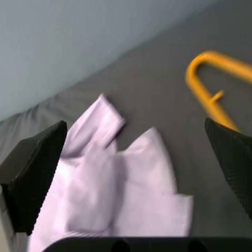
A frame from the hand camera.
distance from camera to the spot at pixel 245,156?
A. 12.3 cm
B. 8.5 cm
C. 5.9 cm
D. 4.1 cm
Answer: B
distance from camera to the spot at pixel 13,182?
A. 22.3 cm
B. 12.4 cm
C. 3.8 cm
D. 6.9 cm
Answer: D
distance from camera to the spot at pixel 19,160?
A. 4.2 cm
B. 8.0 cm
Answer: B
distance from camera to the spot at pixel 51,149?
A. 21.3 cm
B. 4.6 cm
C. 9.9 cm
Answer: C
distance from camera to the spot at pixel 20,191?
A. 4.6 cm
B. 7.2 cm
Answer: B
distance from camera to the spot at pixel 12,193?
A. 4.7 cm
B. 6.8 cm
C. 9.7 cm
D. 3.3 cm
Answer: B
